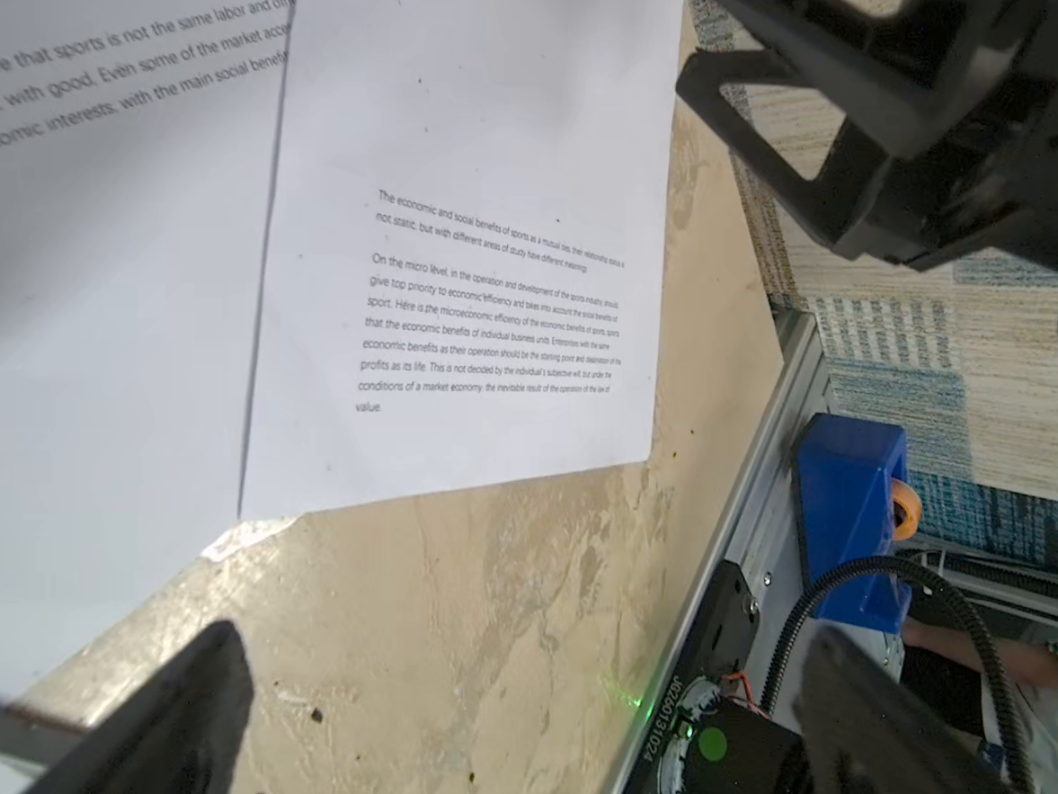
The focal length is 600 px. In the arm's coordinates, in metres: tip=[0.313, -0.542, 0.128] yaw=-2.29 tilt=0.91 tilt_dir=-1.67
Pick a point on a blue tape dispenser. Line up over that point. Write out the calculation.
Blue tape dispenser: pixel (850, 504)
Going straight down, the gripper lands at: (253, 516)
Error right in the picture ≈ 0.406 m
Error up in the picture ≈ -0.072 m
Picture right, in the arm's axes = (cos(yaw), sin(yaw)) = (cos(-2.29), sin(-2.29)) = (-0.659, -0.752)
Picture up, in the arm's axes = (-sin(yaw), cos(yaw)) = (0.752, -0.659)
Move = error right × picture right + error up × picture up = 0.406 × (-0.659, -0.752) + (-0.072) × (0.752, -0.659) = (-0.322, -0.258) m
Goal = tip + move = (0.313, -0.542) + (-0.322, -0.258) = (-0.009, -0.800) m
Distance to move = √((-0.322)² + (-0.258)²) = 0.413 m
Lined up to begin with (within 0.02 m)? 0.413 ≥ 0.02, so no
